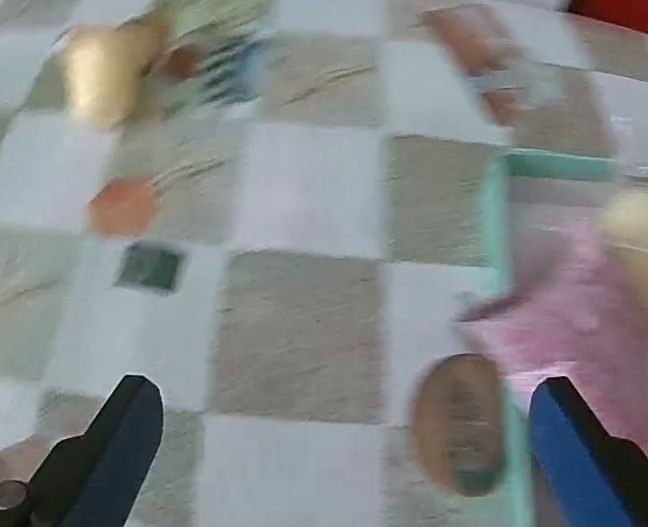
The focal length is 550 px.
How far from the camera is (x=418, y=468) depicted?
0.178m

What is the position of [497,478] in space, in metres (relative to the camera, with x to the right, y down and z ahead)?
(0.060, 0.076, 0.177)

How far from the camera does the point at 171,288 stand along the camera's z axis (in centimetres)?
20.5

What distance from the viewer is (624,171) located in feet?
0.638

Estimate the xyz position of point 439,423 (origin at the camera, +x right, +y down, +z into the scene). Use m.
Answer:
(0.040, 0.057, 0.187)

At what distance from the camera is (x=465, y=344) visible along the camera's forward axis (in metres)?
0.202

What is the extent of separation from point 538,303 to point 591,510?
0.250 ft

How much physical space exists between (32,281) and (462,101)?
0.215 metres

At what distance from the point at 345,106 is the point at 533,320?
0.150 metres

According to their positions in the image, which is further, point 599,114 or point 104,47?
point 599,114

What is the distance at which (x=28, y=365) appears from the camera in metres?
0.184

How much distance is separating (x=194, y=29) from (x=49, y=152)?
0.105m

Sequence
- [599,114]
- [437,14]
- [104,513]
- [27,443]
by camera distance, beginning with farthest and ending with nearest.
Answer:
1. [437,14]
2. [599,114]
3. [27,443]
4. [104,513]

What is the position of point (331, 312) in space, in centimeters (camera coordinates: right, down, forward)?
(0.3, 1.8, 20.5)

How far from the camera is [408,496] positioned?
173mm

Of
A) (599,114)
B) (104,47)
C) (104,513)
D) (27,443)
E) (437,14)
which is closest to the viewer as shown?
(104,513)

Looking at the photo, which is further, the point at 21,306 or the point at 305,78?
the point at 305,78

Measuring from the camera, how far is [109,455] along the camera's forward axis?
0.086 meters

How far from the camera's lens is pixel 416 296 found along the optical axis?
21.1cm

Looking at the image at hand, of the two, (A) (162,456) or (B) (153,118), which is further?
(B) (153,118)

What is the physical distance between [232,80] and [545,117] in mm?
160

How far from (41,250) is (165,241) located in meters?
0.054

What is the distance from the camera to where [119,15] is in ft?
0.923
